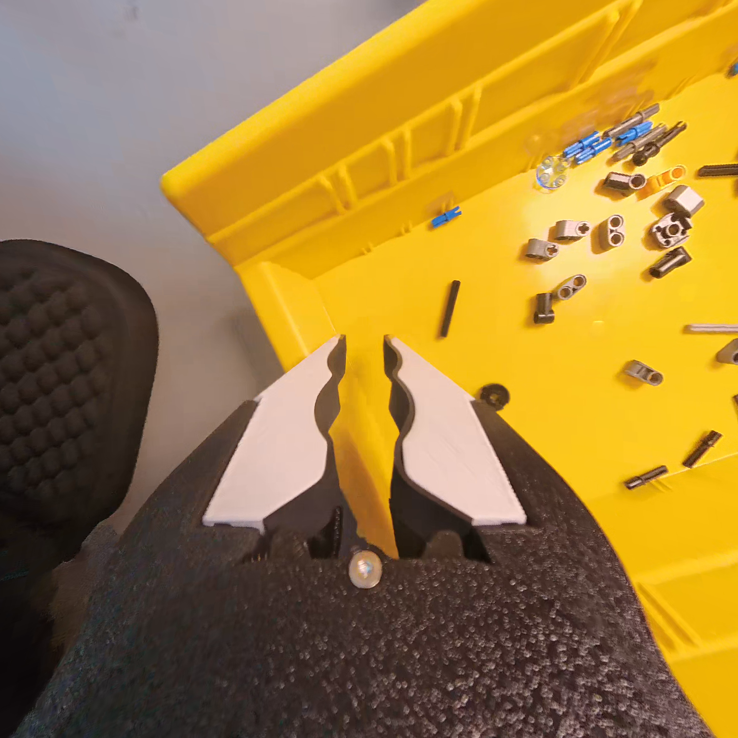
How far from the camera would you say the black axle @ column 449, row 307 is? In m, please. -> roughly 0.169 metres
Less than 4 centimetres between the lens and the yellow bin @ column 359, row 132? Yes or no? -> no
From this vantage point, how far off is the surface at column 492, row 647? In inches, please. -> roughly 1.7 inches
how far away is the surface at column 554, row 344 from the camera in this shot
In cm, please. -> roughly 16.9 centimetres
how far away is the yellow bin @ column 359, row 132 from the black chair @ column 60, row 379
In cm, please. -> roughly 22.3 centimetres
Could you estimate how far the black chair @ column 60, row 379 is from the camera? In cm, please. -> roughly 18.9 centimetres
